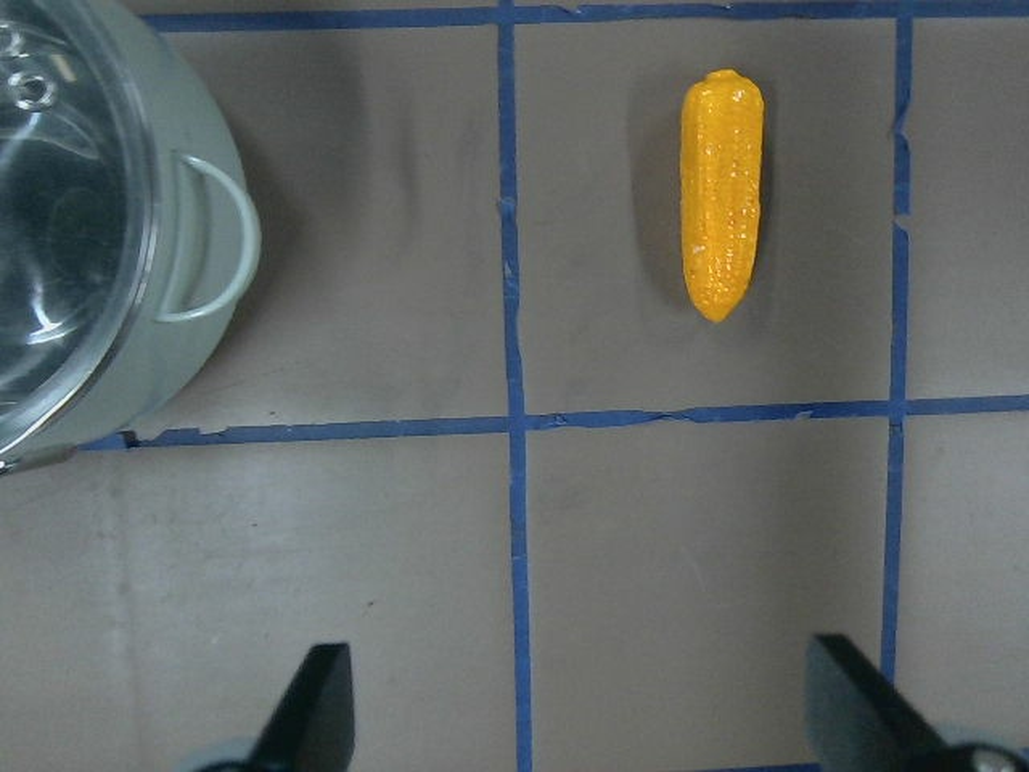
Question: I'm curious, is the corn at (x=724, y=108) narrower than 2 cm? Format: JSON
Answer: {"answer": false}

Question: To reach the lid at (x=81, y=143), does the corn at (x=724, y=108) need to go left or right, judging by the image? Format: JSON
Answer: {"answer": "left"}

